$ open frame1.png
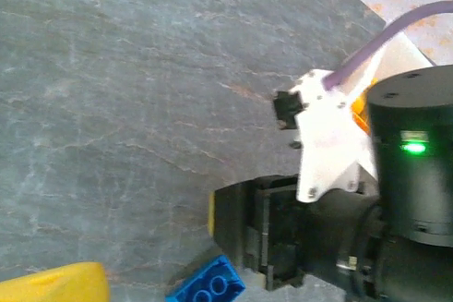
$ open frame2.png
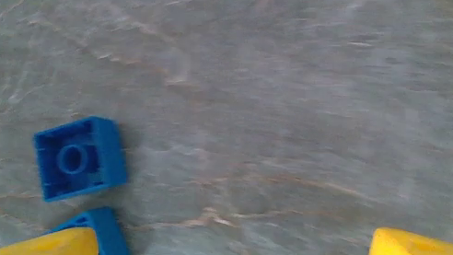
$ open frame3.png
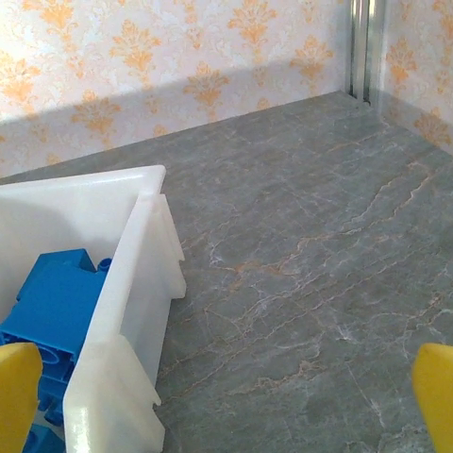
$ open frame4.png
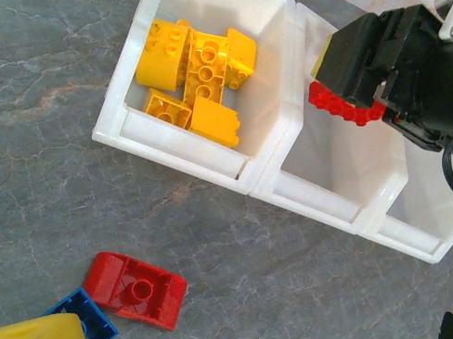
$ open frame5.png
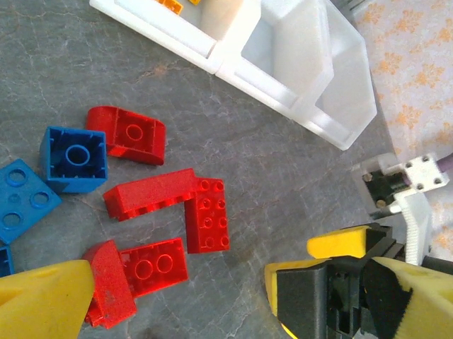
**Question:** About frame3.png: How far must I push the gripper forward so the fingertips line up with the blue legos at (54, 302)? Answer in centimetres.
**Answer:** 6.0 cm more.

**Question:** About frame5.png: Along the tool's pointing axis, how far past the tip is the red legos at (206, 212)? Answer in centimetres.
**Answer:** About 12.8 cm.

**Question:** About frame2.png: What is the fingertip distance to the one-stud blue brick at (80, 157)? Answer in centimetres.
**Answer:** Estimated at 10.2 cm.

